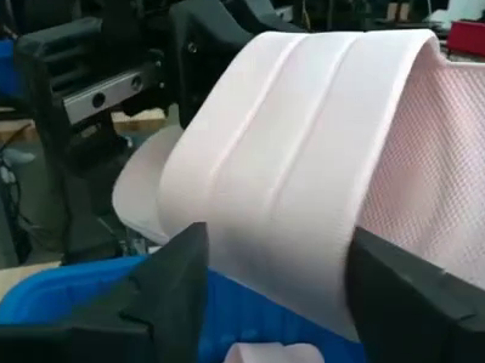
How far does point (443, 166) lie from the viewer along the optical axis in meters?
0.131

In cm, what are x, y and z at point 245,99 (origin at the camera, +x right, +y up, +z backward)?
(0.1, 2.8, -13.2)

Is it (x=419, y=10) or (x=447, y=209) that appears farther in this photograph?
(x=419, y=10)

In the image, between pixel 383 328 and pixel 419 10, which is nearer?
pixel 383 328

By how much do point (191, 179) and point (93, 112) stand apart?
71 millimetres

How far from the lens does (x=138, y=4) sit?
176 mm

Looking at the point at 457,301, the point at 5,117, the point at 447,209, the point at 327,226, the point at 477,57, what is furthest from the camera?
the point at 477,57

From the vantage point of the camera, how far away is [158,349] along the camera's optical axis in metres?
0.059

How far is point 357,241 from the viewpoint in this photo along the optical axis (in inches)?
3.73

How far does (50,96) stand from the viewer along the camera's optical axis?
0.159m

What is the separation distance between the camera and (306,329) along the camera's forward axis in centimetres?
50.1

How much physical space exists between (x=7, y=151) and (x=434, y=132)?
1658 mm

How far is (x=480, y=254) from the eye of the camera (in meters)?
0.119

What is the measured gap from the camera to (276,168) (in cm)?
11.1

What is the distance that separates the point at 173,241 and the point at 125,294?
2.6 cm

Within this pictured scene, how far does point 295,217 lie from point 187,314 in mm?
38

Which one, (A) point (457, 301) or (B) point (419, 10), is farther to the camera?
(B) point (419, 10)

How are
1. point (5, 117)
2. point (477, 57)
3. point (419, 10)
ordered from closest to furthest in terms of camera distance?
point (5, 117) → point (477, 57) → point (419, 10)

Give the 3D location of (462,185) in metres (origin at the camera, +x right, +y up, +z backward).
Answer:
(0.070, -0.001, -0.125)

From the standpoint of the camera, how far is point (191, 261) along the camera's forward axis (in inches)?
3.19

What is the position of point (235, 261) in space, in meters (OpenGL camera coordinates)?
(-0.002, -0.024, -0.119)

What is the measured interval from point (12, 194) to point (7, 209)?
6.0cm

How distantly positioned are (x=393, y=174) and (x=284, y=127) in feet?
0.164
